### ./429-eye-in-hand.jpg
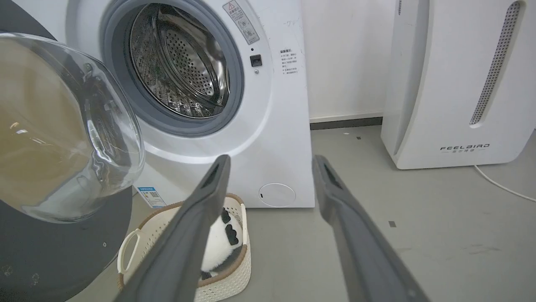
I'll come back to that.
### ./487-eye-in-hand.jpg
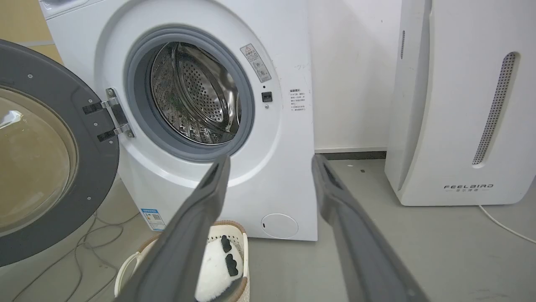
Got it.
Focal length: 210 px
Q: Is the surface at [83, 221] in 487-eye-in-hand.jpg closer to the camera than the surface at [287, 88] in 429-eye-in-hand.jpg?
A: Nope
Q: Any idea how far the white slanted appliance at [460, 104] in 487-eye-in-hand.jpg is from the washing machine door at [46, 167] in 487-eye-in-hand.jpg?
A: Roughly 100 centimetres
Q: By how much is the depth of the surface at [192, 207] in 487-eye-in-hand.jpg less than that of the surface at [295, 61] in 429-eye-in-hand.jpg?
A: 32 centimetres
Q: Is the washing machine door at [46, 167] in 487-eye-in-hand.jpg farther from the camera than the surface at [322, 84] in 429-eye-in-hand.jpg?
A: Nope
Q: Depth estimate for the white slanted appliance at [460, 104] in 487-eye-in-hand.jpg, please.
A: Roughly 51 centimetres
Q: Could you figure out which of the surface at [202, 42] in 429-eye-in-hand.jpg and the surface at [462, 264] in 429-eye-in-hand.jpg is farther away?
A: The surface at [202, 42] in 429-eye-in-hand.jpg
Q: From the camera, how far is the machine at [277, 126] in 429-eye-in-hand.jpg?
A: Roughly 49 centimetres
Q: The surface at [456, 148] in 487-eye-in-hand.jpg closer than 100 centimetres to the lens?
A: Yep
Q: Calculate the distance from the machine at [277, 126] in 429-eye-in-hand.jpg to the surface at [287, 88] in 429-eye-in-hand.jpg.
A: Roughly 9 centimetres
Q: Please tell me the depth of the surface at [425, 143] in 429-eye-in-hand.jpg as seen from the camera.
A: Roughly 64 centimetres
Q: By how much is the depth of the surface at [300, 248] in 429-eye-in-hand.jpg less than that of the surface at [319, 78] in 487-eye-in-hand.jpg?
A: 32 centimetres
